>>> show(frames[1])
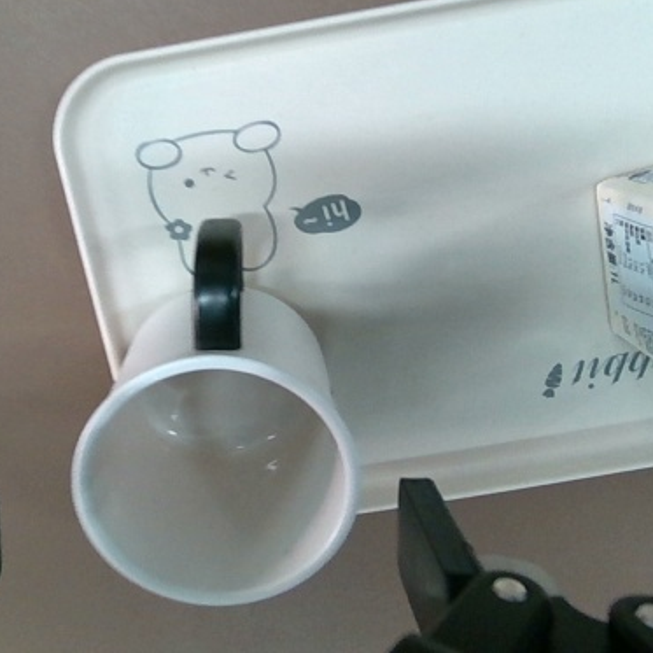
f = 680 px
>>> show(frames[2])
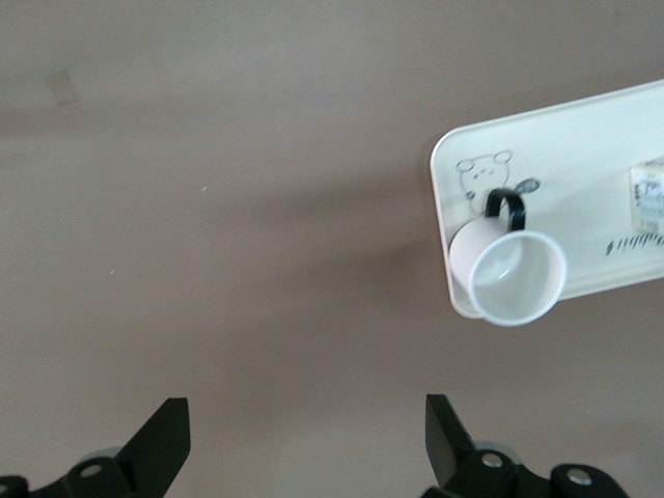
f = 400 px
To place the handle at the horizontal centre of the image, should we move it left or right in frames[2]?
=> left
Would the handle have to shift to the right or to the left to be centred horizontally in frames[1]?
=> right
